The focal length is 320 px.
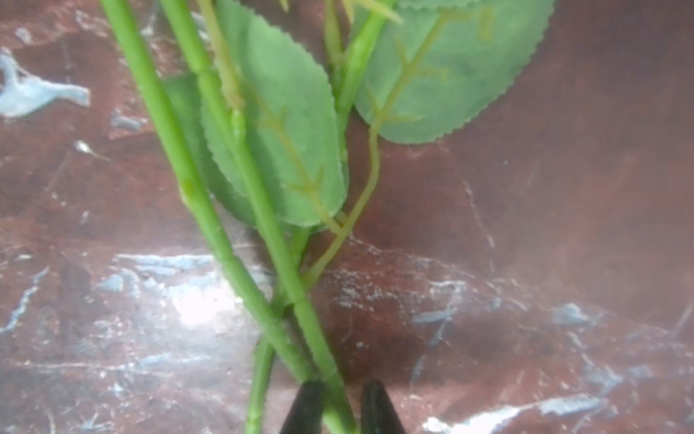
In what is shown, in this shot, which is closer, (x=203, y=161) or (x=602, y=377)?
(x=203, y=161)

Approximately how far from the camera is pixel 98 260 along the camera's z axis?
92mm

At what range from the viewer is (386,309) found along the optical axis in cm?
9.9

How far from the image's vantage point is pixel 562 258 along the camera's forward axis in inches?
3.77

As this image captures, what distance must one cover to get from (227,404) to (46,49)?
10.7 cm

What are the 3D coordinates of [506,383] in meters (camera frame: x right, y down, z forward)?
(0.052, 0.051, 0.107)

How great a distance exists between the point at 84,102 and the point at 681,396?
20.0 cm

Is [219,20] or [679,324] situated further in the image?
[679,324]

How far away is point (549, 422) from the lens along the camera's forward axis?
0.112m

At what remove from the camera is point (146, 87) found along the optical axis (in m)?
0.076

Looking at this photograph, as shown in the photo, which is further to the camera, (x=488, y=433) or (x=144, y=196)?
(x=488, y=433)

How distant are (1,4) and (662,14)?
0.160 meters

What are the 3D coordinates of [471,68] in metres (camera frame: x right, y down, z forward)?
(0.029, -0.032, 0.075)

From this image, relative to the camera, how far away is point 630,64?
82mm

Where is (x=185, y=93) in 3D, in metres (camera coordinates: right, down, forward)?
(-0.040, -0.028, 0.078)

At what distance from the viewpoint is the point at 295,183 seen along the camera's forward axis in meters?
0.078

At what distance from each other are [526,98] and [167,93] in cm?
9.1

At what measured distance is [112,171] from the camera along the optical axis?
0.085 meters

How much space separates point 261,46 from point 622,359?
0.137 metres

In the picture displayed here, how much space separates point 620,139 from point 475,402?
86 mm

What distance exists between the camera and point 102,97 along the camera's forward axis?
80 millimetres
